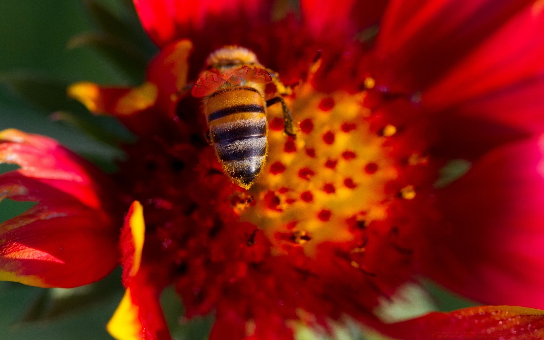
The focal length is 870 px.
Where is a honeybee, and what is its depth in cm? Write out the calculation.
Position in the image: (240, 110)
Opposite edges: (232, 46), (247, 188)
Apparent span = √((247 − 232)² + (188 − 46)²) = 143 px
Actual span ≈ 1.2 cm
Distance from the camera = focal length × actual span ÷ apparent span = 870 × 1.2 ÷ 143 = 7.3 cm
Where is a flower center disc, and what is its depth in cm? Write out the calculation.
Position in the image: (321, 171)
Opposite edges: (289, 241), (357, 93)
Apparent span = √((357 − 289)² + (241 − 93)²) = 163 px
Actual span ≈ 1.5 cm
Distance from the camera = focal length × actual span ÷ apparent span = 870 × 1.5 ÷ 163 = 8.0 cm
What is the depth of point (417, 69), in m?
0.090
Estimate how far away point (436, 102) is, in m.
0.091
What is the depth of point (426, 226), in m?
0.086
